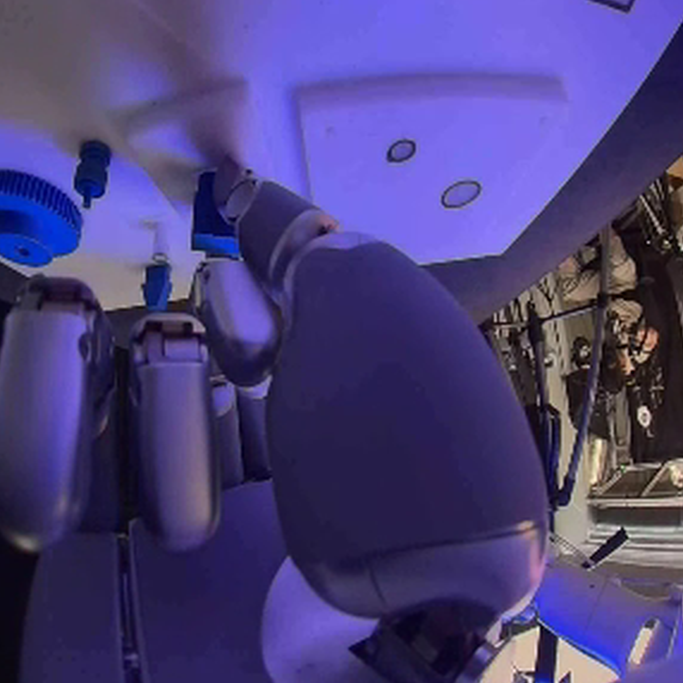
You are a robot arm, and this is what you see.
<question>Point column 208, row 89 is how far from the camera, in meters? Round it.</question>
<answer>Around 0.09m.</answer>
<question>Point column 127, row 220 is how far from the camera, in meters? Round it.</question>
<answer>Around 0.14m.</answer>
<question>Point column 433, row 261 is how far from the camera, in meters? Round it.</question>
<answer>Around 0.25m.</answer>
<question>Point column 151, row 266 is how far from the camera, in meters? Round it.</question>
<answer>Around 0.19m.</answer>
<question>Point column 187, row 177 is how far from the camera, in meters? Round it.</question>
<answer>Around 0.12m.</answer>
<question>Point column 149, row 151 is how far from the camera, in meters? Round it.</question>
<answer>Around 0.10m.</answer>
